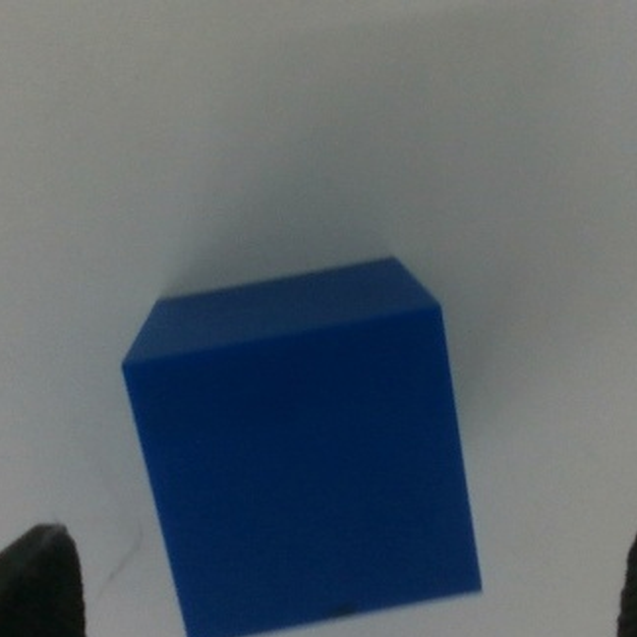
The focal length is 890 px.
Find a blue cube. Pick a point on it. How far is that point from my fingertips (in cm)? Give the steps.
Where the fingertips would meet: at (356, 588), depth ≈ 11.9 cm
Blue cube: at (288, 372), depth ≈ 13.9 cm
Ahead = object depth - fingertip depth = 13.9 - 11.9 = 2.0 cm
Right of the fingertips ≈ -1.0 cm
Down from the fingertips ≈ -2.8 cm
Distance = √(ahead² + right² + down²) = √(2.0² + (-1.0)² + (-2.8)²) = 3.6 cm
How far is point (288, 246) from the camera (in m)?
0.183
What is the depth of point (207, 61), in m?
0.173
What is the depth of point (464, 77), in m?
0.177
